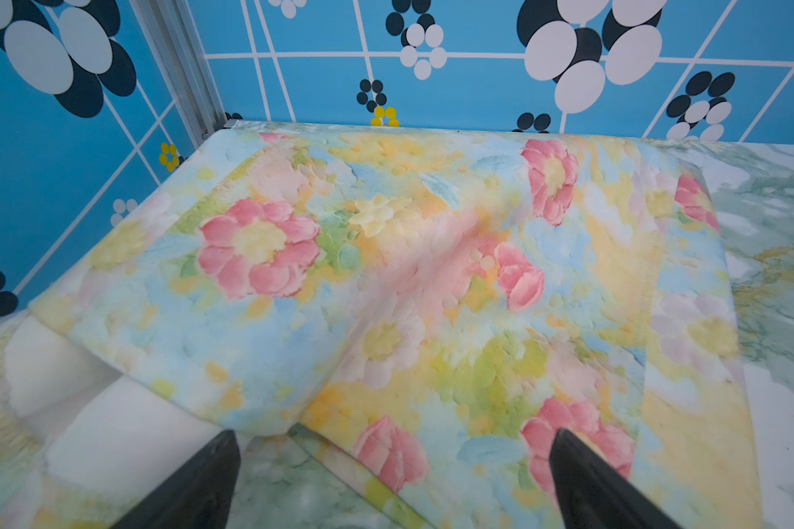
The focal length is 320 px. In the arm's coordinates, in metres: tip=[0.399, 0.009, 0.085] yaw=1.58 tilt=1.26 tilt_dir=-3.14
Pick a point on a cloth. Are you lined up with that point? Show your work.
Cloth: pixel (361, 275)
Spot straight below the gripper: (388, 506)
Gap right in the image ~ -0.011 m
Gap up in the image ~ 0.068 m
Image right, in the arm's axes = (cos(yaw), sin(yaw)) = (cos(1.58), sin(1.58)) = (-0.009, 1.000)
Image up, in the arm's axes = (-sin(yaw), cos(yaw)) = (-1.000, -0.009)
Move = gap right * image right + gap up * image up = -0.011 * (-0.009, 1.000) + 0.068 * (-1.000, -0.009) = (-0.068, -0.012) m
Goal = tip + move = (0.399, 0.009) + (-0.068, -0.012) = (0.331, -0.003) m
Length of the move = sqrt((-0.068)**2 + (-0.012)**2) = 0.069 m
Lined up (within 0.02 m)? 0.069 >= 0.02, so no
